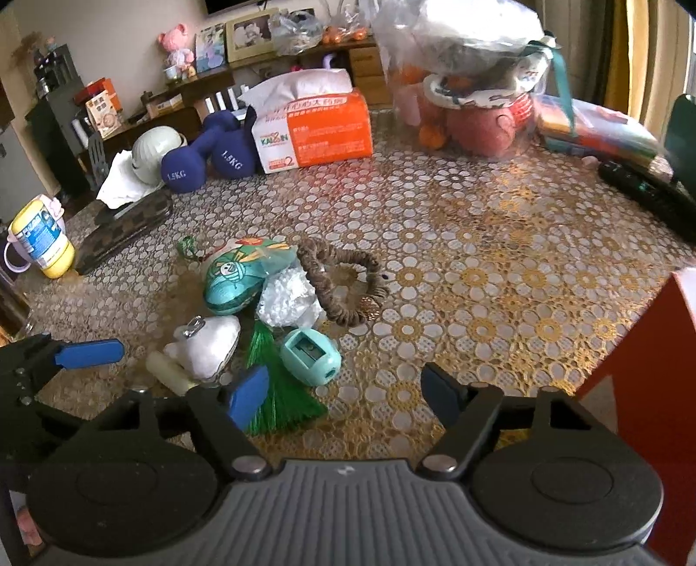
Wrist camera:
How far away from the viewer does the tissue pack located at column 313, row 131 sit? Give it in centimetres. Number only.

32.0

I'd like to know the distance between the brown scrunchie located at column 344, row 283 and the white plush located at column 209, row 348. Give it in centimetres. Number only.

10.6

Now find how far point column 283, row 376 is from the teal sharpener located at column 311, row 357. Give it in centimetres. Number only.

2.3

What's the depth of point column 283, row 376 in this frame? Give it in centimetres. Number only.

18.9

Ranking the brown scrunchie located at column 344, row 283 and the pale tube located at column 167, row 372 by distance from the camera, which comes out farther?

brown scrunchie

Work out whether point column 96, row 215 or the teal sharpener located at column 311, row 357 is the more distant one.

point column 96, row 215

Tell me if point column 334, row 79 is farther away than the white plush located at column 209, row 348. Reply YES or NO.

YES

Can you tell how far the teal sachet located at column 231, row 279 is from the camera? Give it in centimetres. Number only.

19.8

